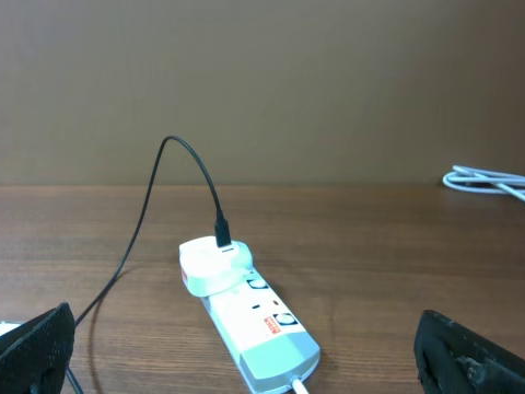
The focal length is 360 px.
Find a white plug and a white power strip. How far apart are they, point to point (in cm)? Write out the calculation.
White plug: pixel (216, 267), depth ≈ 33.9 cm
White power strip: pixel (268, 340), depth ≈ 29.3 cm
Gap in the image plane ≈ 7.0 cm
Depth gap = 33.9 - 29.3 = 4.6 cm
Straight-line distance = √(gap in the image plane² + depth gap²) = √(7.0² + 4.6²) = 8.4 cm
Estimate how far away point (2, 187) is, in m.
0.67
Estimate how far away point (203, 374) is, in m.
0.29
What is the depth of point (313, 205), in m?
0.57
